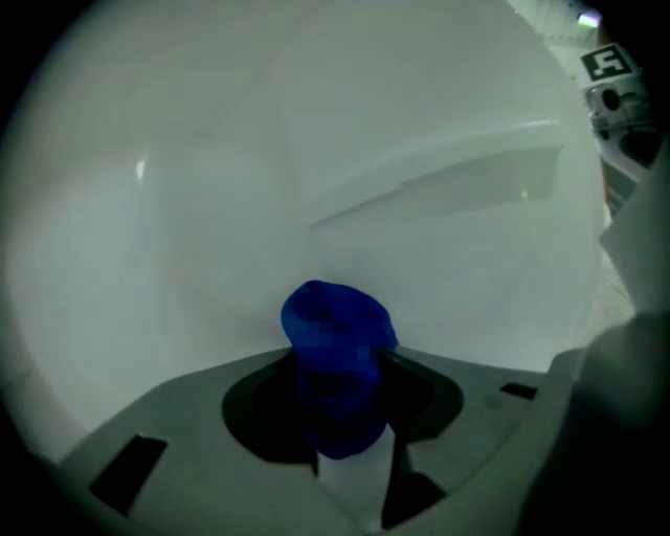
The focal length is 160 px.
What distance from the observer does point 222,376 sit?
1.87 inches

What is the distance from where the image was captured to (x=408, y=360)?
0.06m

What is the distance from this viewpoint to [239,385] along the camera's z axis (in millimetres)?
45

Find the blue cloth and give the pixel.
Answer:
(338, 339)

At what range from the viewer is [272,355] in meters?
0.07

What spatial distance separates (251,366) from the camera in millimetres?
58

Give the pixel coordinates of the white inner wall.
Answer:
[313, 157]

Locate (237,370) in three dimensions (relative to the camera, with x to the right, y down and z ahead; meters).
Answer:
(-0.043, 0.044, 0.054)

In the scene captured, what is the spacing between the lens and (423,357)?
6.5cm

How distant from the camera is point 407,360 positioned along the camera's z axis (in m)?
0.06

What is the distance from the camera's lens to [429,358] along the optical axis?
0.06 m
